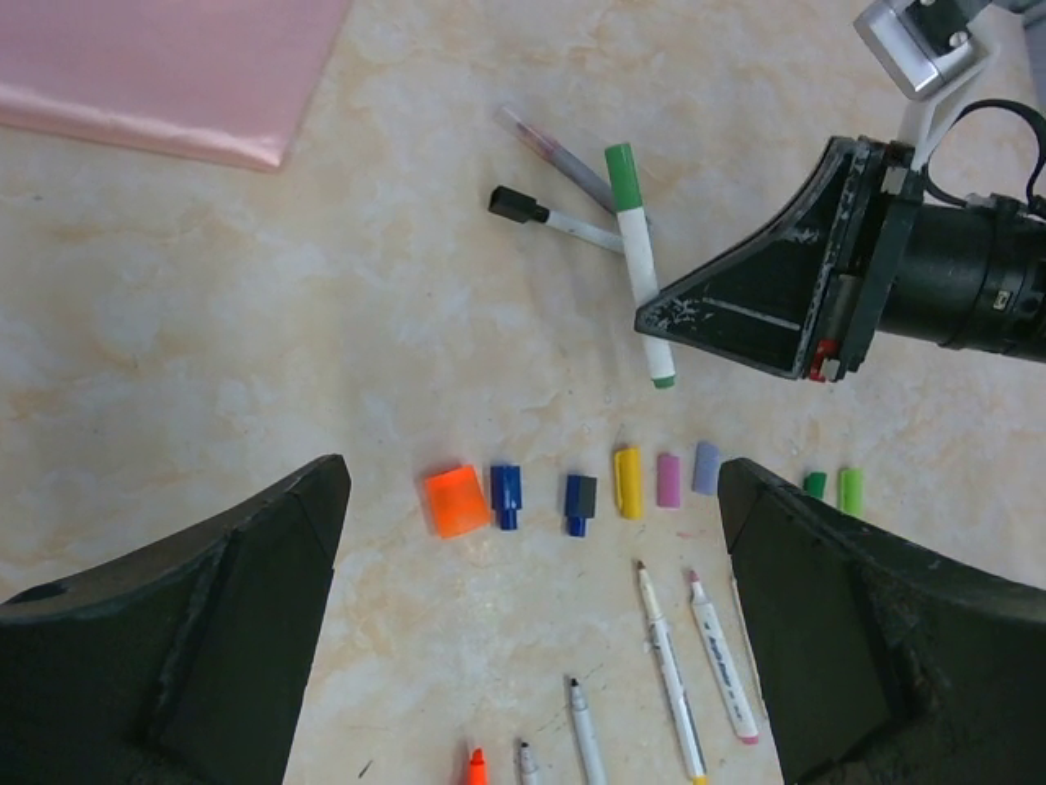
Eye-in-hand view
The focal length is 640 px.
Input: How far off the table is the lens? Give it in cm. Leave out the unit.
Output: 31.2
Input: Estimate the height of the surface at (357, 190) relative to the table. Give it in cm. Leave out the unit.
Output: 0.0
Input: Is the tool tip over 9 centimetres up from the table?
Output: yep
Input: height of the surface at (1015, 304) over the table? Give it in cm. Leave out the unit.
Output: 18.4
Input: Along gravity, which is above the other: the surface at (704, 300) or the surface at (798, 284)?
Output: surface at (798, 284)
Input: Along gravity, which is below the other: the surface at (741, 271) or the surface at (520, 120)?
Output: surface at (520, 120)
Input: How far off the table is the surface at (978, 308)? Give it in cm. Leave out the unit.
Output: 17.5
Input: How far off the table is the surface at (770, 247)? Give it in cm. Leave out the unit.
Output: 12.5
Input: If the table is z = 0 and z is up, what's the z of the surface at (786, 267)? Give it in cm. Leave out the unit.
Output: 12.7
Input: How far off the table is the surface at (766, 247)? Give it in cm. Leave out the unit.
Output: 12.4
